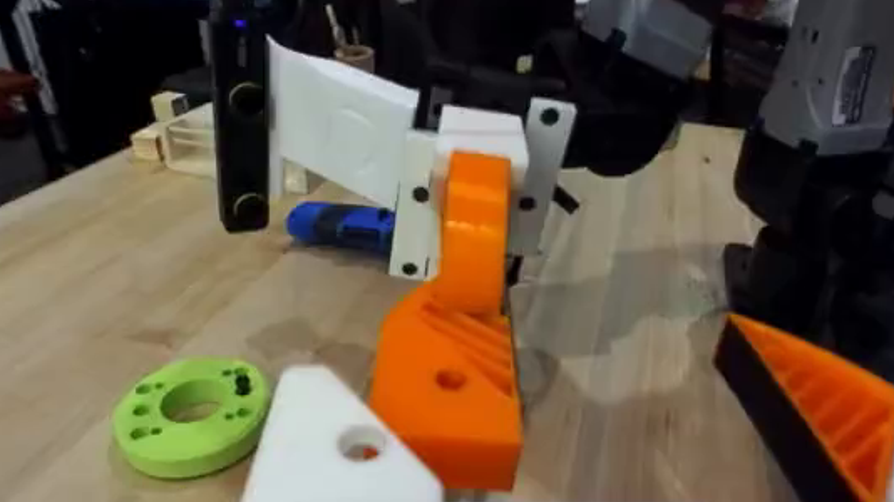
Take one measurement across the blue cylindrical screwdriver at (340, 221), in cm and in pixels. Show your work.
True span: about 3.8 cm
Edge pixels: (336, 246), (343, 205)
Span in pixels = sqrt((343 - 336)^2 + (246 - 205)^2) = 42 px
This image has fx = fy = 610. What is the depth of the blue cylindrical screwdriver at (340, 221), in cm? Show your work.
Distance = focal length * true span / span in pixels = 610 * 3.8 / 42 = 55.2 cm
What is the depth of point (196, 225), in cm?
59.6
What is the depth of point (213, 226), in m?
0.59
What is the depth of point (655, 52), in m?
0.28
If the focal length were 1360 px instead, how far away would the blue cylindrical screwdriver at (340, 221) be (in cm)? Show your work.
Distance = focal length * true span / span in pixels = 1360 * 3.8 / 42 = 123.0 cm
